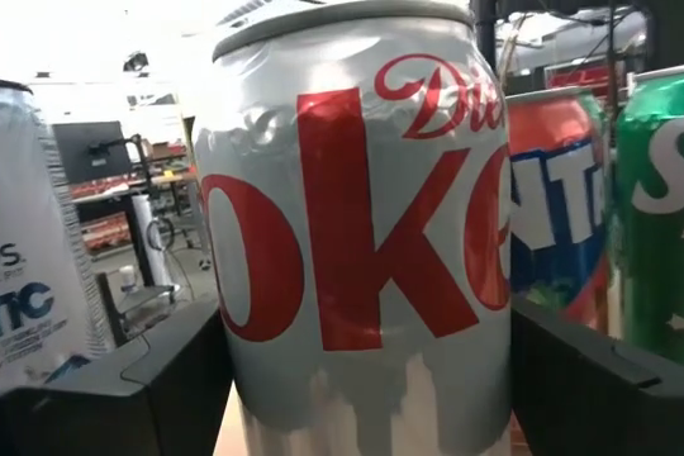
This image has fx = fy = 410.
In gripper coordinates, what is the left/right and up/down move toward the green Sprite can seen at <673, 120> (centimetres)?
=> right: 10.8 / up: 4.4
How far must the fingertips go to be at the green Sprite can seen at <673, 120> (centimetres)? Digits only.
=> 12.5
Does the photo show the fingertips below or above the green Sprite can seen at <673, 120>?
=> below
